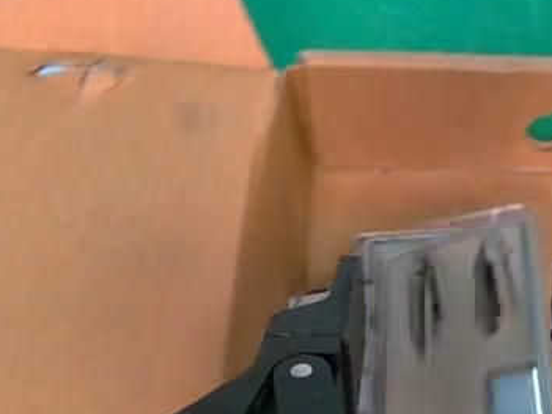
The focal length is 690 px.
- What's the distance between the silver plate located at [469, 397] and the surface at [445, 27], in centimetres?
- About 17.5 centimetres apart.
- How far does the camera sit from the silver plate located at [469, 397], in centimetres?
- The silver plate located at [469, 397] sits about 17.9 centimetres away.
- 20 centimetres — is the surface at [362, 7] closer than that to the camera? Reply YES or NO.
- NO.
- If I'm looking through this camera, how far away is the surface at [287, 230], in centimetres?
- It's about 21.6 centimetres away.
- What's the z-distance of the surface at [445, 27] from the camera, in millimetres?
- Approximately 295 millimetres.
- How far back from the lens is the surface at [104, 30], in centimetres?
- Approximately 22.2 centimetres.
